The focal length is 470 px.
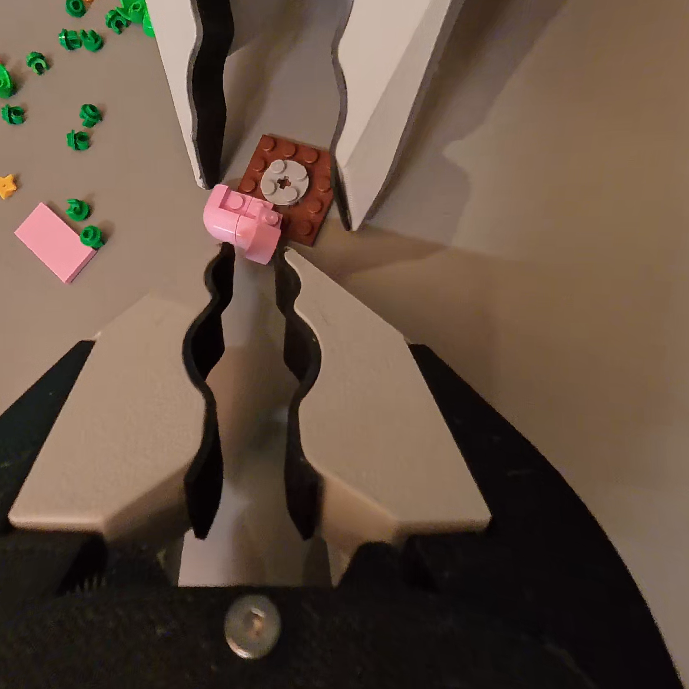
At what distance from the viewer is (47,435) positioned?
70mm

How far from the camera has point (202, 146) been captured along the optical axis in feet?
0.46

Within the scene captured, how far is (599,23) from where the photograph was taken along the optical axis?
0.16 metres

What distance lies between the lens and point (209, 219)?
14.8 centimetres

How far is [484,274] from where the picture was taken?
15.1 centimetres

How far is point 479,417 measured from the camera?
3.42 inches

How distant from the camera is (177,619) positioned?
0.05 m

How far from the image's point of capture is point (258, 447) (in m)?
0.14

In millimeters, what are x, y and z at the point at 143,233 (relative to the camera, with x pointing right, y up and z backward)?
(-74, 40, -157)

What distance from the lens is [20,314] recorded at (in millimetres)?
155

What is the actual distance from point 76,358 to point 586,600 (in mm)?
86

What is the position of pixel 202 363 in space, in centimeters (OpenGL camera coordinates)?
(-3.1, -0.3, -9.8)

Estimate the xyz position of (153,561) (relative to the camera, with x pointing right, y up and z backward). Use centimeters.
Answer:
(-2.4, -2.7, -5.8)

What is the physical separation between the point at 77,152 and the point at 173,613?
0.17 meters
